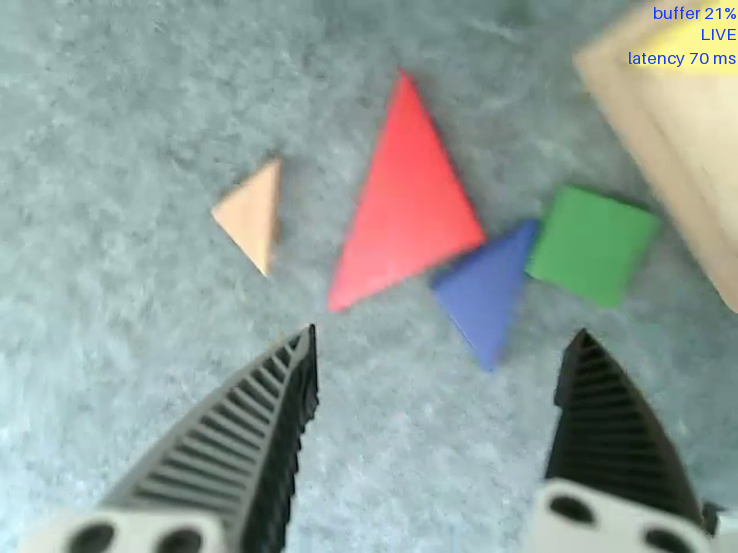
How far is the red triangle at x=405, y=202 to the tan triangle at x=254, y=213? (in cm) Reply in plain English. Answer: The tan triangle at x=254, y=213 lies at a distance from the red triangle at x=405, y=202 of about 5.8 cm.
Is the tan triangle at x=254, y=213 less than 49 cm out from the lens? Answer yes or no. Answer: Yes
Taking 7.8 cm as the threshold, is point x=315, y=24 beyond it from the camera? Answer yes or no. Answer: Yes
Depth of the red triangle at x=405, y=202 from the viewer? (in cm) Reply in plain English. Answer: The red triangle at x=405, y=202 lies at roughly 19.6 cm from the camera.
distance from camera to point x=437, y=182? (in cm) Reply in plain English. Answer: The distance between the lens and point x=437, y=182 is 19.2 cm.
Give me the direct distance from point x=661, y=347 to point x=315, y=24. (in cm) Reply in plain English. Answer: The direct distance between point x=661, y=347 and point x=315, y=24 works out to 18.6 cm.
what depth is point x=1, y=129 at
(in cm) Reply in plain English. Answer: The distance from the camera to point x=1, y=129 is 20.7 cm.
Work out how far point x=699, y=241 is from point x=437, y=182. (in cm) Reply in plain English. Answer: The actual distance between point x=699, y=241 and point x=437, y=182 is close to 10.2 cm.
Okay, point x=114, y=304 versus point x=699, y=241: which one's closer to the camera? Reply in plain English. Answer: Of point x=699, y=241 and point x=114, y=304, the one nearer the lens is point x=699, y=241.
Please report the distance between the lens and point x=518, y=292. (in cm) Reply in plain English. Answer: Point x=518, y=292 lies at roughly 20.9 cm from the camera.
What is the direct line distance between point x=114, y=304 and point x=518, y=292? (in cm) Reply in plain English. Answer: The distance from point x=114, y=304 to point x=518, y=292 is 17.3 cm.
